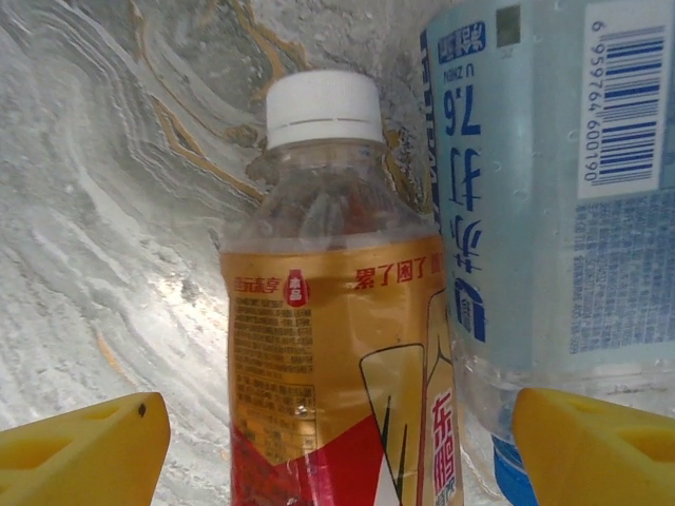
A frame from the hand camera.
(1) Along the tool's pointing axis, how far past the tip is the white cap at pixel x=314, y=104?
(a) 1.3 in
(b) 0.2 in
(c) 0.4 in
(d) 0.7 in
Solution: a
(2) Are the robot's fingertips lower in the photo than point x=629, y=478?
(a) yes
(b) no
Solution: b
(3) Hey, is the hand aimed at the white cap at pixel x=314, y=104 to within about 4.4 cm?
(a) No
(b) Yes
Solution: a
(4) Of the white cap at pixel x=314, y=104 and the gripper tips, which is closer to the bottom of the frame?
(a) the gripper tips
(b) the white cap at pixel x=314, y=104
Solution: a
